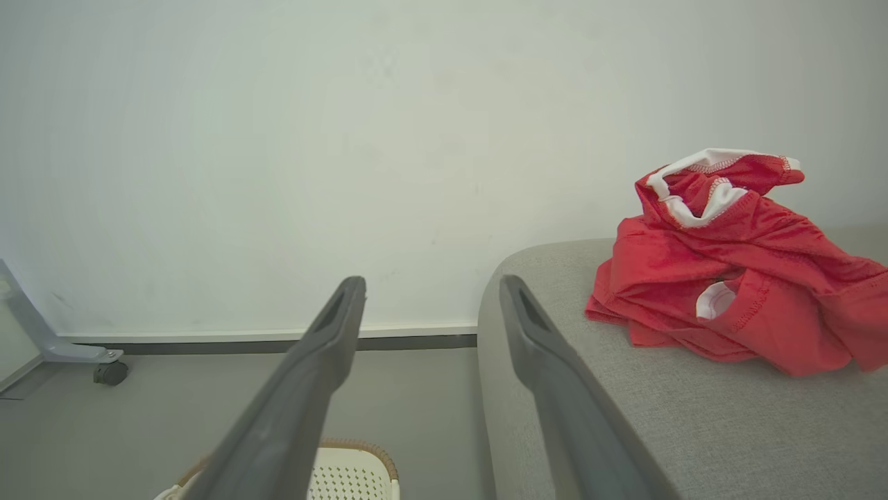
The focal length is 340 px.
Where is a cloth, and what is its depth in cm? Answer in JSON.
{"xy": [726, 282], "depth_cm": 25.7}
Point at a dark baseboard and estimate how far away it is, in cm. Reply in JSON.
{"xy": [433, 341], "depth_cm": 79.0}
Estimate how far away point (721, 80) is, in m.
0.527
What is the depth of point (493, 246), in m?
0.679
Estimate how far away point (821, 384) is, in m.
0.247
